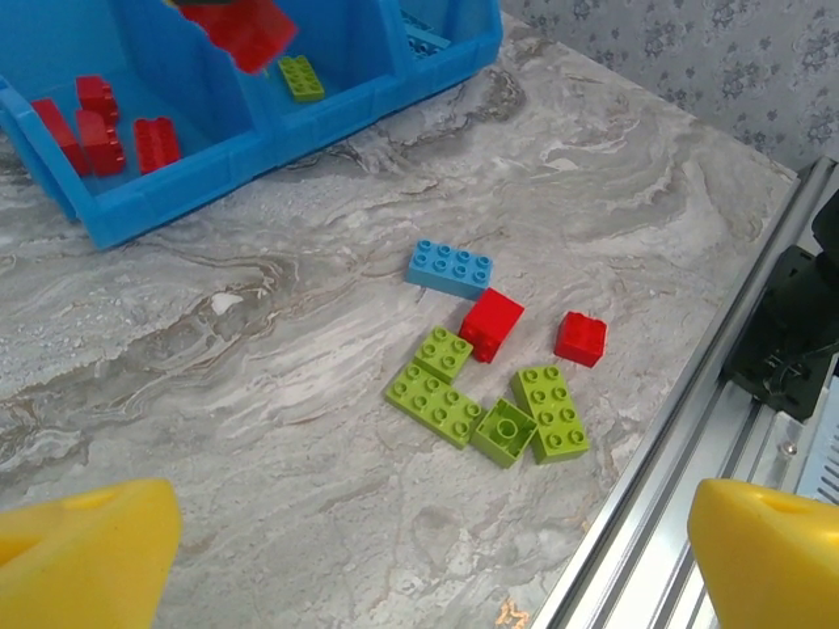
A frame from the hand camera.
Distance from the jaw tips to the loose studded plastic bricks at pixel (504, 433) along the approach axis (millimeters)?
approximately 207 mm

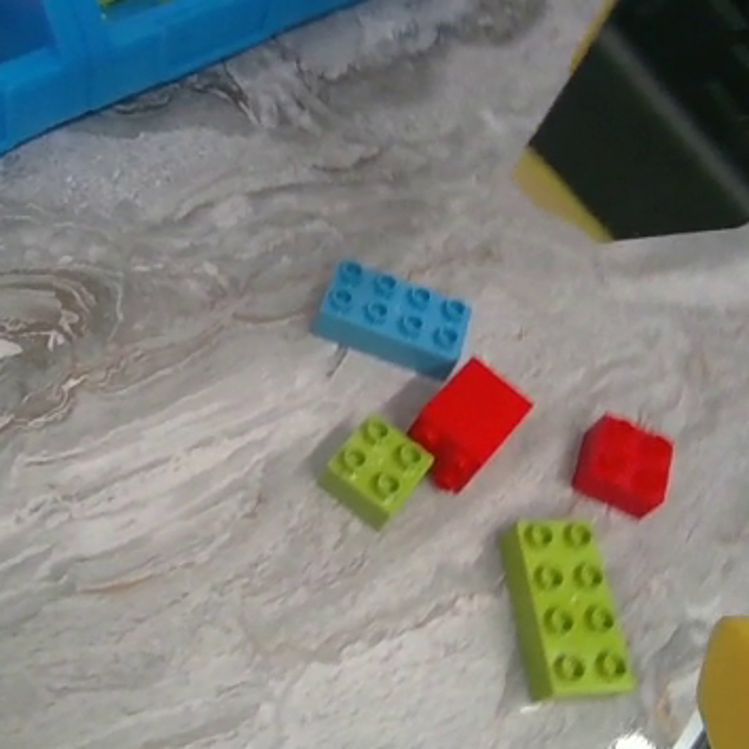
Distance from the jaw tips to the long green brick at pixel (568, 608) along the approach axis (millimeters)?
approximately 165 mm

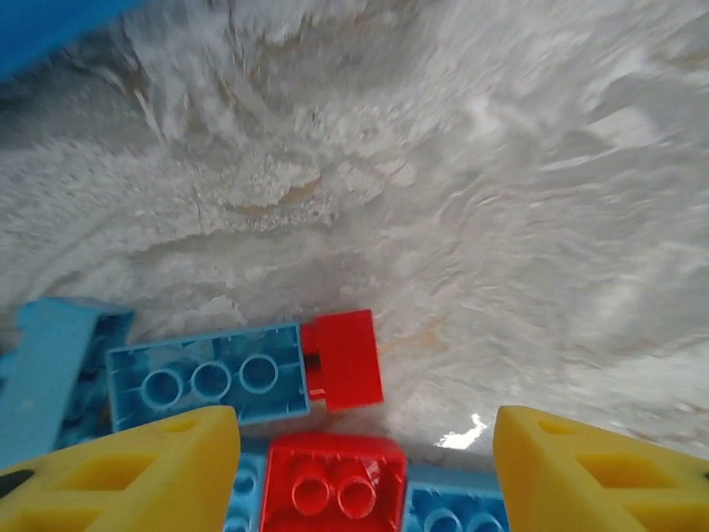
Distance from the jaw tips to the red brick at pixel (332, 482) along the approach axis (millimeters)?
approximately 35 mm

